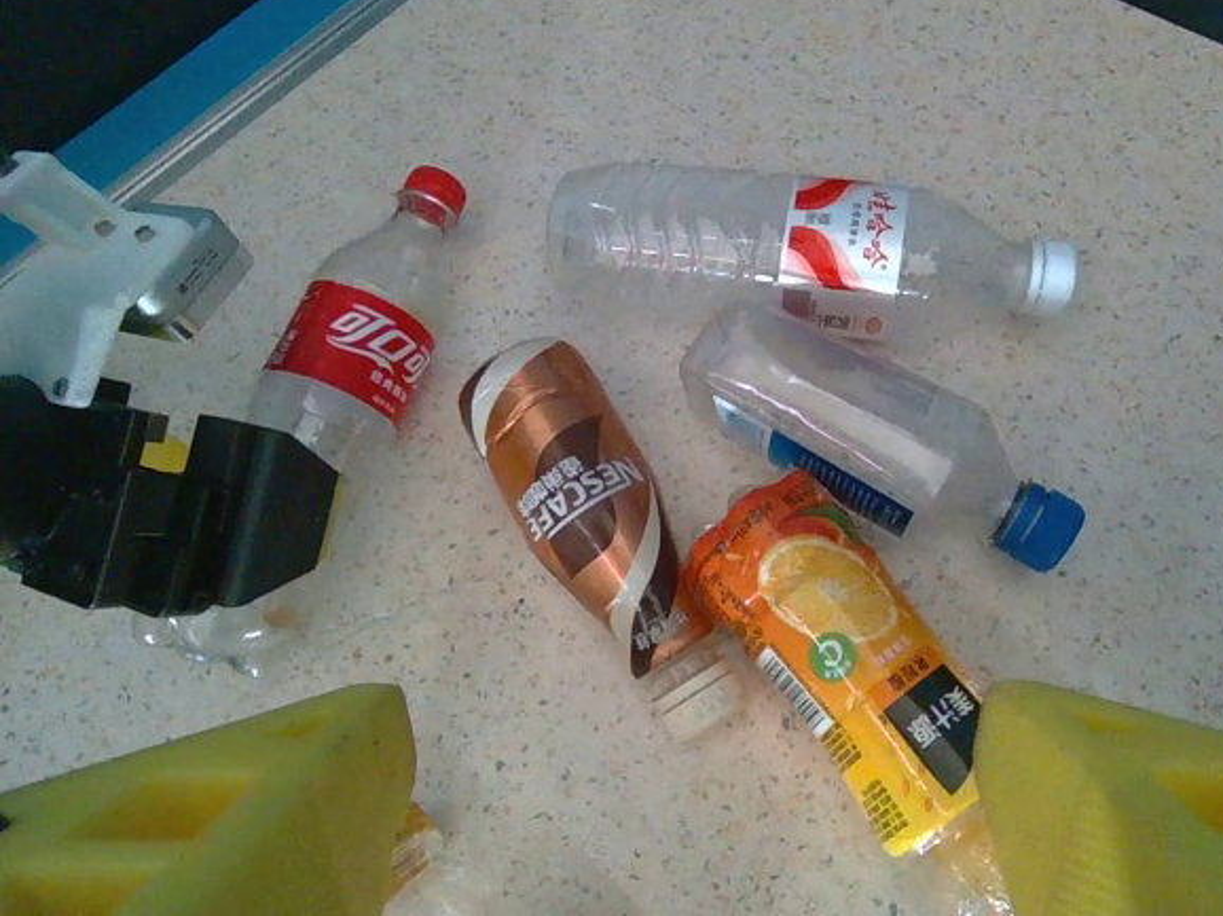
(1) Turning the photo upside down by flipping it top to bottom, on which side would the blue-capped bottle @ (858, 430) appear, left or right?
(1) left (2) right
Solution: 2
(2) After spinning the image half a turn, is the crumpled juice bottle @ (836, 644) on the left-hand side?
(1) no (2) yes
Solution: 2
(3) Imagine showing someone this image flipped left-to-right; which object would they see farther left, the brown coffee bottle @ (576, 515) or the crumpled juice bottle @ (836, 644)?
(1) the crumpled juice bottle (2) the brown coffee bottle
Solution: 1
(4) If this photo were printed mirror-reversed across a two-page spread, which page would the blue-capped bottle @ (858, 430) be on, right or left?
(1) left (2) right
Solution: 1
